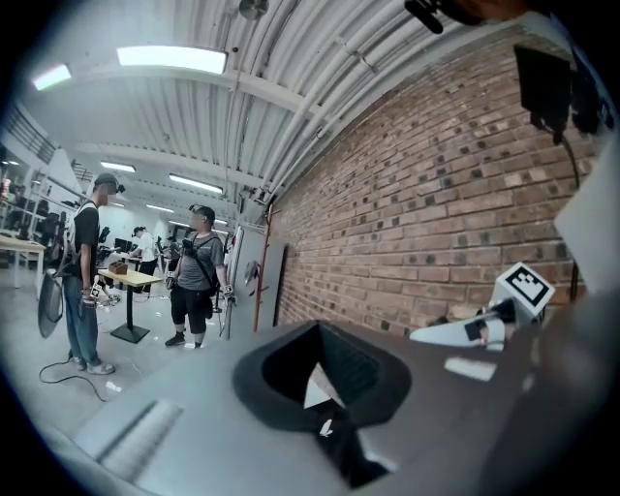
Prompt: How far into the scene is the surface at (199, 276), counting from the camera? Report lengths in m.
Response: 1.20

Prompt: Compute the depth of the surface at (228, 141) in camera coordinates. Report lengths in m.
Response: 1.76

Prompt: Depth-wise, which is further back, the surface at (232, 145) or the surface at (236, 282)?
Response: surface at (232, 145)

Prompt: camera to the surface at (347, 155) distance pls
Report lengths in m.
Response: 1.03

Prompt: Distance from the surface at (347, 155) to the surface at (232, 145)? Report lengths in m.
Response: 1.95

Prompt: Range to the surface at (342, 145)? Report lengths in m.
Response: 1.12

